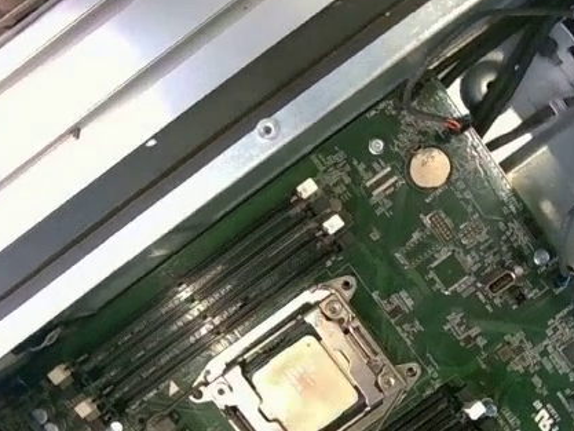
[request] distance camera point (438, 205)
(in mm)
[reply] Around 271 mm.
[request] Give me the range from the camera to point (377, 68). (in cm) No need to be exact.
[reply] Maybe 12 cm.
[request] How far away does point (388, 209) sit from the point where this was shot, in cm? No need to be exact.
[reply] 27 cm, roughly.
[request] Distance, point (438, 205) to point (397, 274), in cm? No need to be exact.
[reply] I get 4 cm.
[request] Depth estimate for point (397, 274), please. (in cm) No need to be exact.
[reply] I'd say 27 cm.
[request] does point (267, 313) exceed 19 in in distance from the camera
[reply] no
